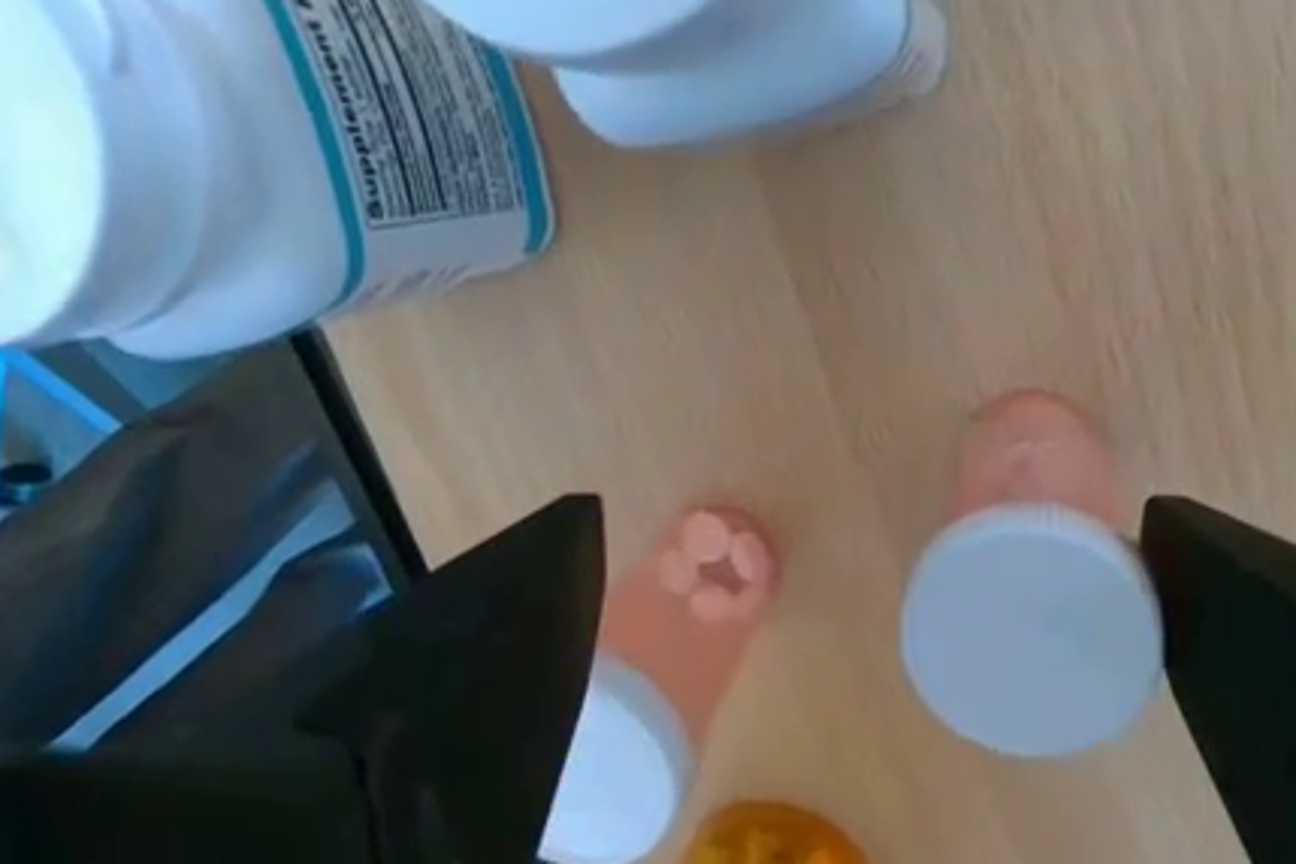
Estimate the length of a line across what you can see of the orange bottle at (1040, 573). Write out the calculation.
Actual size ≈ 2.2 cm
Opposite edges: (916, 573), (1143, 573)
Apparent size = 1143 − 916 = 227 px
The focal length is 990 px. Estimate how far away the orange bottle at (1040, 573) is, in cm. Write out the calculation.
Distance = focal length × actual size / apparent size = 990 × 2.2 / 227 = 9.6 cm
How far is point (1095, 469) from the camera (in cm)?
14.8
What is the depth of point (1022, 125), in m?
0.148
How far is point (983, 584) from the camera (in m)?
0.101
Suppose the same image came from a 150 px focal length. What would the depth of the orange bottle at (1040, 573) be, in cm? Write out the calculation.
Distance = focal length × actual size / apparent size = 150 × 2.2 / 227 = 1.5 cm
